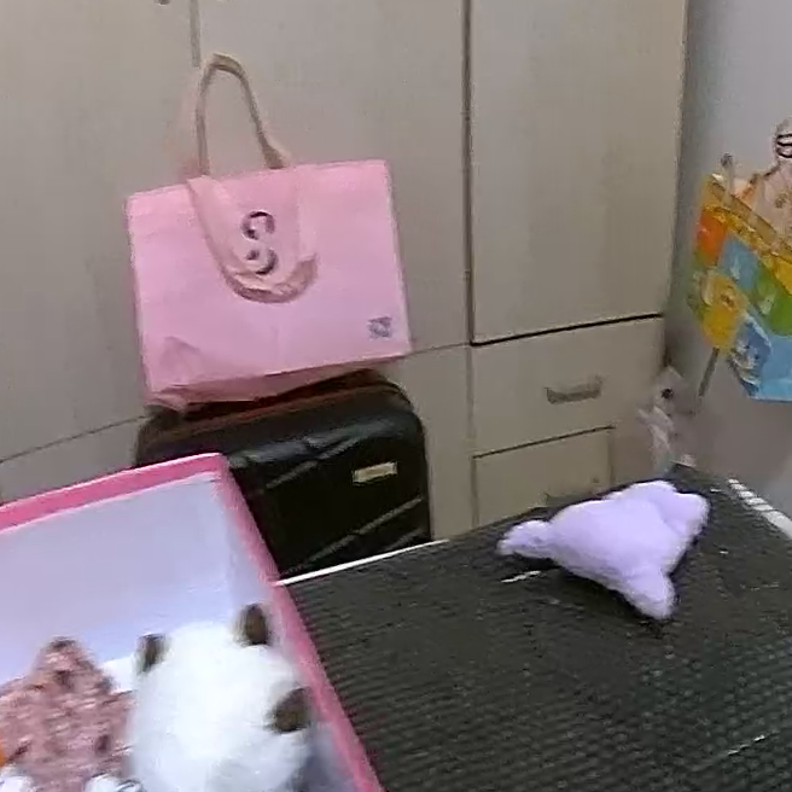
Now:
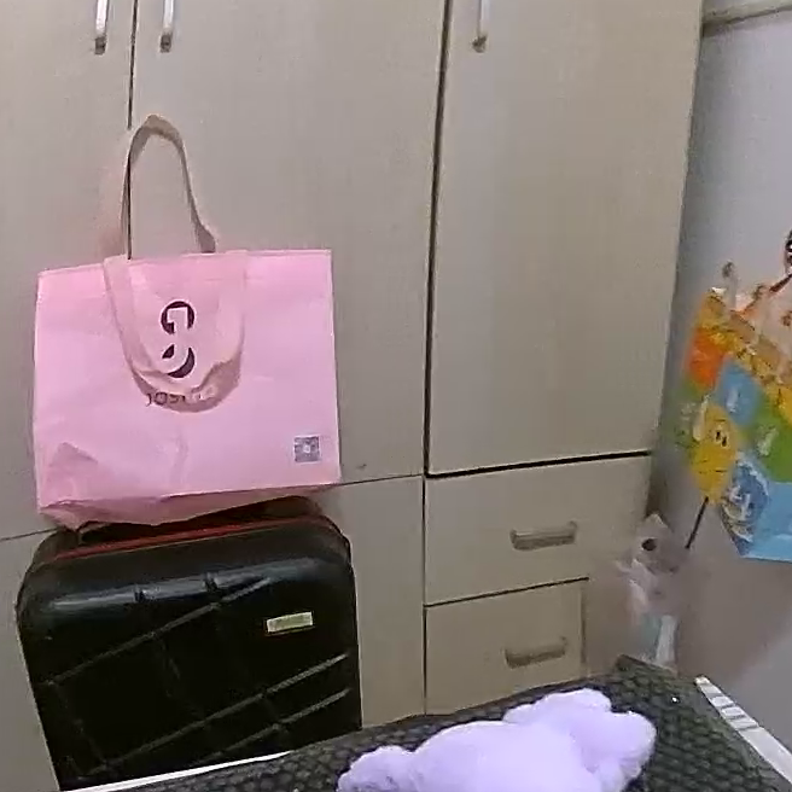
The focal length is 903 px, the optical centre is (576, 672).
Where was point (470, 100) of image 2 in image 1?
[493, 23]
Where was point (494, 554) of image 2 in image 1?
[531, 408]
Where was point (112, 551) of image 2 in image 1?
[219, 424]
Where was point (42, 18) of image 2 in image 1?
out of view
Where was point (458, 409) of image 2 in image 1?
[496, 286]
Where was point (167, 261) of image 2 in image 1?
[245, 177]
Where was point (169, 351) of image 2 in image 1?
[254, 254]
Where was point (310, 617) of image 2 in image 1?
[393, 467]
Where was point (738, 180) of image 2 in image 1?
[730, 78]
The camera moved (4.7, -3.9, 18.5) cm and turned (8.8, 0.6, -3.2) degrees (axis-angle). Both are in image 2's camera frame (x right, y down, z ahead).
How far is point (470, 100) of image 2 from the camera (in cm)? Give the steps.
In image 1: (493, 23)
Lens distortion: too large to triangulate
Estimated depth ≈ 88.5 cm
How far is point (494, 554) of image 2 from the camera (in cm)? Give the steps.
In image 1: (531, 408)
Lens distortion: too large to triangulate
Estimated depth ≈ 123.2 cm
